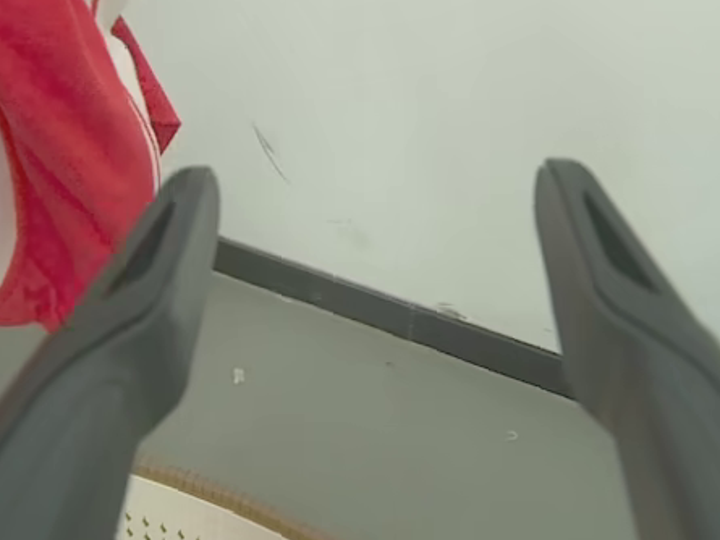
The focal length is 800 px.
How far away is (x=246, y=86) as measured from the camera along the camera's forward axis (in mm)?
703

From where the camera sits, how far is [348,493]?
690 mm

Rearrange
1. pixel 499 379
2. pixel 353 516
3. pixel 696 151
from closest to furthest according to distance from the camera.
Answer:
pixel 696 151, pixel 353 516, pixel 499 379

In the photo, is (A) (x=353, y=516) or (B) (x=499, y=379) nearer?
(A) (x=353, y=516)

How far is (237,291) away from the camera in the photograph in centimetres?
86.1

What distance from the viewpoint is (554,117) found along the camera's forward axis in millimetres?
590

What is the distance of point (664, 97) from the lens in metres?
0.545

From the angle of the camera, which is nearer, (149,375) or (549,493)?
(149,375)

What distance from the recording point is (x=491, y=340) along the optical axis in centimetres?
75.7

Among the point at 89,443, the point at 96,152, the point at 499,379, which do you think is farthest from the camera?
the point at 499,379

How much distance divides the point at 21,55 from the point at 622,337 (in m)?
0.158

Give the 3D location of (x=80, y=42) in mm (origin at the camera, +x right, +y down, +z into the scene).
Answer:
(-69, -56, 190)

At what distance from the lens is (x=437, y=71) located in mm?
611

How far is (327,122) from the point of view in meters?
0.687

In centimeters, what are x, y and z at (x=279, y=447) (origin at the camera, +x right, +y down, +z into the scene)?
(-7.0, 15.2, 72.1)

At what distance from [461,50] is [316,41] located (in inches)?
4.96

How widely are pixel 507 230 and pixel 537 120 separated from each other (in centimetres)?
11.0

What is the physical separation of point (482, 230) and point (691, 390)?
61.5cm

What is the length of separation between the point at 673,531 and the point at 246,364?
28.87 inches

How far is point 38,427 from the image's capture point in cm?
7.3

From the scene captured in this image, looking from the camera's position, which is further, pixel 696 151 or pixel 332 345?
pixel 332 345

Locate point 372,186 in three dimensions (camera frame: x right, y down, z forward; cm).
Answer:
(1.2, -7.6, 70.9)

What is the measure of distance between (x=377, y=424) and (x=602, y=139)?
1.062 ft
